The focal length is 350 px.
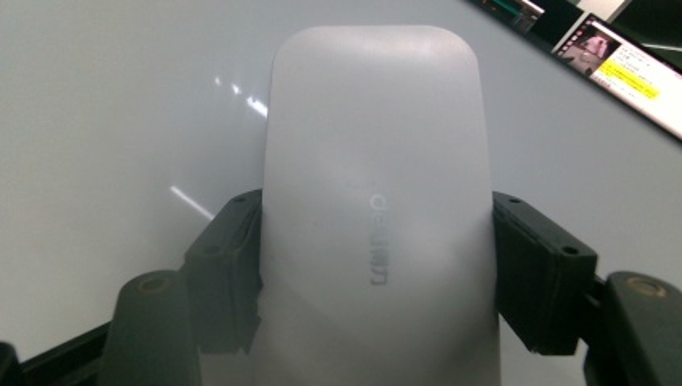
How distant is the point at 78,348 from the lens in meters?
0.059

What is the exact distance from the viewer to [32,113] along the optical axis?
128 millimetres

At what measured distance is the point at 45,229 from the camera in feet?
0.395

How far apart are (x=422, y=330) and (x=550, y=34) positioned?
5.336ft

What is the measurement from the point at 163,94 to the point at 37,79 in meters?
0.048

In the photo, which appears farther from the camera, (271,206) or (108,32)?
(108,32)

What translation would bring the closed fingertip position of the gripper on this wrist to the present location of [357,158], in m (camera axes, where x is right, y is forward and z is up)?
(-0.004, -0.022, 0.015)

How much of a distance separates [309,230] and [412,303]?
1.19 inches

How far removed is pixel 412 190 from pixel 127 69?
11.9 centimetres

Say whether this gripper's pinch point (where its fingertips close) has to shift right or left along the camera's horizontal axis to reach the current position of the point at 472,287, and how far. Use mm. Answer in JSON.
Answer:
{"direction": "right", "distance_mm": 23}

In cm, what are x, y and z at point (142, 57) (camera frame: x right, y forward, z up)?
(-7.8, 13.6, 5.3)

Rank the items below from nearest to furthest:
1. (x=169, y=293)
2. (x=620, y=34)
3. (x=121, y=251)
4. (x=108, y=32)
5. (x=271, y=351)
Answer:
(x=169, y=293), (x=271, y=351), (x=121, y=251), (x=108, y=32), (x=620, y=34)

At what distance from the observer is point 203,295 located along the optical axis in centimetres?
6.9

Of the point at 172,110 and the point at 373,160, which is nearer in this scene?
the point at 373,160

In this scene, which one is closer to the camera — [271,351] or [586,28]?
[271,351]

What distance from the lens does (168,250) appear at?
11.9cm

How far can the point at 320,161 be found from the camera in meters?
0.090

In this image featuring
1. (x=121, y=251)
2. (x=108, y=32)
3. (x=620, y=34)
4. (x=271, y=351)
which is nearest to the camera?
(x=271, y=351)

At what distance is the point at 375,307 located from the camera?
0.273 feet

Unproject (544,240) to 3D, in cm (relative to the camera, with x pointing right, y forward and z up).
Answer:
(4.2, 7.2, -1.0)

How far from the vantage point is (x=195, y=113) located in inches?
5.19

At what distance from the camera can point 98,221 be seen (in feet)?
0.396

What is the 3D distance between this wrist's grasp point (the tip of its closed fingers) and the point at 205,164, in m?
0.062

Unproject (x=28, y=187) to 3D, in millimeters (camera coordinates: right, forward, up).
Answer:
(-111, 123, 2)

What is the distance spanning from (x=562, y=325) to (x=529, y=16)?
64.01 inches

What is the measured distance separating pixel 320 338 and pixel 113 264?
81 mm

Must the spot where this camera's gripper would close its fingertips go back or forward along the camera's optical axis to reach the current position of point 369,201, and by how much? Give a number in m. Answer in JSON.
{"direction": "back", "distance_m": 0.025}
